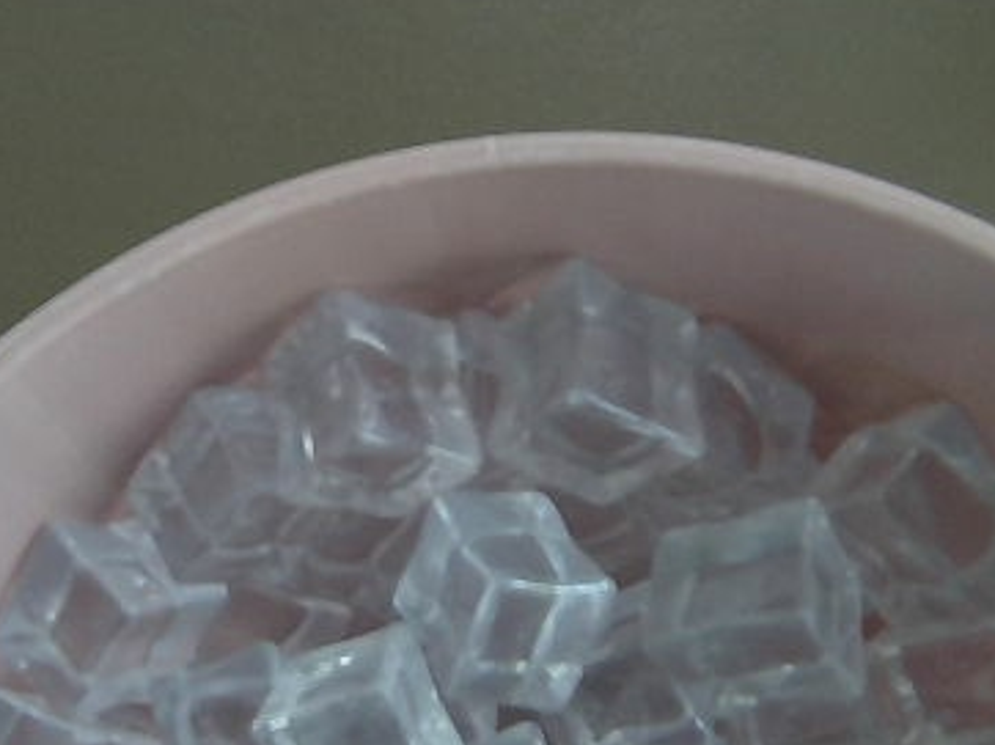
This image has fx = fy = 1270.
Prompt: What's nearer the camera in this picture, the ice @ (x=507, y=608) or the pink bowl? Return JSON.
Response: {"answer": "pink bowl"}

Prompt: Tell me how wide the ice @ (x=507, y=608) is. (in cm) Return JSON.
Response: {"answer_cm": 2.8}

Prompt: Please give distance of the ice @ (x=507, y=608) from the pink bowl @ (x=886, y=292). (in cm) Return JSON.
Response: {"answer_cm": 6.4}

